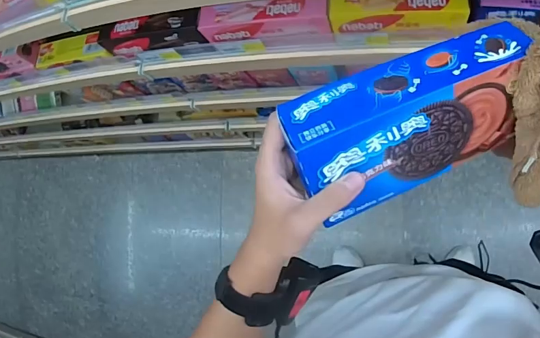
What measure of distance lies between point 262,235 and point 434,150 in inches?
5.94

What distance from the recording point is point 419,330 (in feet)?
1.032

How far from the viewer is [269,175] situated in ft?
1.058

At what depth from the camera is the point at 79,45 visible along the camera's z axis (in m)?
0.693

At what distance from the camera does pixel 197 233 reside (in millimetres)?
1489

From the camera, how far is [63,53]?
0.694 meters

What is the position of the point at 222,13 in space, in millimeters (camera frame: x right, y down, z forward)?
(-80, -223, 588)

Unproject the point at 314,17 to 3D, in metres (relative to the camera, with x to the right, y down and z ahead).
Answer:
(0.055, -0.211, 0.562)

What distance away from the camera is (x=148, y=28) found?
61.0 cm

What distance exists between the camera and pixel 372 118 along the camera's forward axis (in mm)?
274

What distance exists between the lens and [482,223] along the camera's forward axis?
1255 millimetres

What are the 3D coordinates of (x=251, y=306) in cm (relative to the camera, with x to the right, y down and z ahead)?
(-2.1, 11.8, 35.4)

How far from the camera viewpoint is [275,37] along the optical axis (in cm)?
61.3
